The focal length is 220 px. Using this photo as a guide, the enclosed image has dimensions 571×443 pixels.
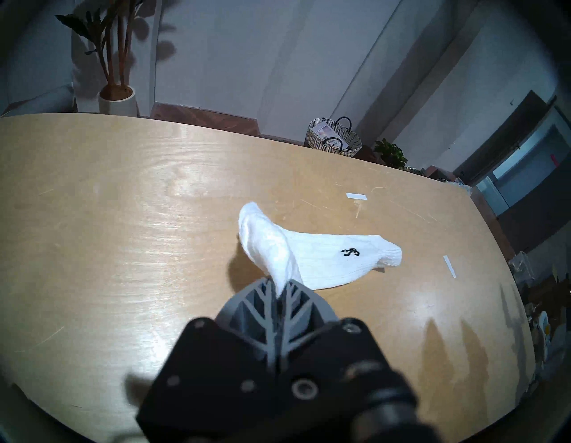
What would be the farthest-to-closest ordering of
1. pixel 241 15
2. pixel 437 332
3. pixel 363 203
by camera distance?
pixel 241 15
pixel 363 203
pixel 437 332

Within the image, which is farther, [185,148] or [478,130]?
[478,130]

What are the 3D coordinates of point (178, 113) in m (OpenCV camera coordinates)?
(-0.752, -0.777, 1.490)

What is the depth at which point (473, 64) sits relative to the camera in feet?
4.520

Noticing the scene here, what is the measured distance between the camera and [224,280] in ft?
0.673

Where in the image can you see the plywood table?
(108, 231)

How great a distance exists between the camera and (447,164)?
9.604 feet

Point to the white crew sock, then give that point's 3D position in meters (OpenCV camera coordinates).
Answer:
(324, 260), at (0.050, 0.046, 0.249)

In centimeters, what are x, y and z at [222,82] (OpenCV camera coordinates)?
(-42.8, -99.7, 147.4)

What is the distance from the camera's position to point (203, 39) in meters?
1.199

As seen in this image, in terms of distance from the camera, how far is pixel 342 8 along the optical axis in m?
1.036

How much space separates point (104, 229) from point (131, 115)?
1373mm

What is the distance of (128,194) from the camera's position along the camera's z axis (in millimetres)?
214

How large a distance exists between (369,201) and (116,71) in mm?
1512

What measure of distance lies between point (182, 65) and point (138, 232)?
162.0cm

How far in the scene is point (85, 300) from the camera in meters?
0.149

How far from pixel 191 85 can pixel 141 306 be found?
1.725m

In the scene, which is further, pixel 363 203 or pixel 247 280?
pixel 363 203

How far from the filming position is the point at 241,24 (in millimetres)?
1172
